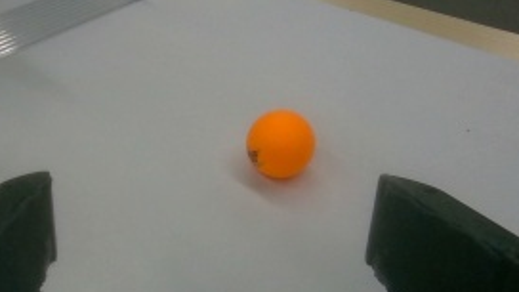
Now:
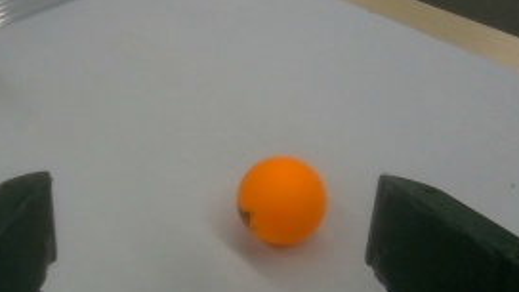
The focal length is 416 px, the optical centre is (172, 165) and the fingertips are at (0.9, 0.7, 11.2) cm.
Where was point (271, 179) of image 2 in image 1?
[273, 126]
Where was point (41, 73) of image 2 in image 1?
[79, 73]
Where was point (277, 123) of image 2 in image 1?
[278, 98]
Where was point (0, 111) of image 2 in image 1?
[50, 104]
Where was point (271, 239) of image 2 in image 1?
[273, 173]
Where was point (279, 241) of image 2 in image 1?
[280, 174]
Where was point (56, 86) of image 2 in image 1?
[93, 82]
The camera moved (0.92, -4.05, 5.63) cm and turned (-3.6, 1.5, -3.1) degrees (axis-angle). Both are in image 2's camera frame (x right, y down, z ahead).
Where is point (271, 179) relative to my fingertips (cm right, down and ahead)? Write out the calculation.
In image 1: (273, 126)
Lens distortion: small
Corrected for the turn = (273, 126) rotated by (3.6, -1.5, 3.1) degrees = (265, 105)
Parallax in y = 105 - 179 = -74 px
Pixels from centre = 105 - 165 = -60 px
Depth = (focal length * move down - pixels from centre * move ahead) / parallax = (416 * (-4.05) - (-60) * 5.63) / (-74) = (-1684.8 - (-337.8)) / (-74) = -1347 / (-74) = 18.2 cm
Right of the camera = (x - centre x) * depth / focal length = (271 - 172) * 18.2 / 416 = 4.3 cm
Down from the camera = (y - centre y) * depth / focal length = (179 - 165) * 18.2 / 416 = 0.6 cm
Offset = (right, down, depth) - fingertips = (4.3, 0.6, 18.2) - (0.9, 0.7, 11.2) = (3.4, -0.1, 7.0) cm
Would closing now pinch that exact spot? no
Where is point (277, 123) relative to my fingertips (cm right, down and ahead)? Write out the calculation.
In image 1: (278, 98)
Lens distortion: small
Corrected for the turn = (278, 98) rotated by (3.6, -1.5, 3.1) degrees = (272, 77)
Parallax in y = 77 - 123 = -46 px
Pixels from centre = 77 - 165 = -88 px
Depth = (focal length * move down - pixels from centre * move ahead) / parallax = (416 * (-4.05) - (-88) * 5.63) / (-46) = (-1684.8 - (-495.44)) / (-46) = -1189.36 / (-46) = 25.9 cm
Right of the camera = (x - centre x) * depth / focal length = (277 - 172) * 25.9 / 416 = 6.5 cm
Down from the camera = (y - centre y) * depth / focal length = (123 - 165) * 25.9 / 416 = -2.6 cm
Offset = (right, down, depth) - fingertips = (6.5, -2.6, 25.9) - (0.9, 0.7, 11.2) = (5.6, -3.3, 14.7) cm
Would closing now pinch that exact spot? no
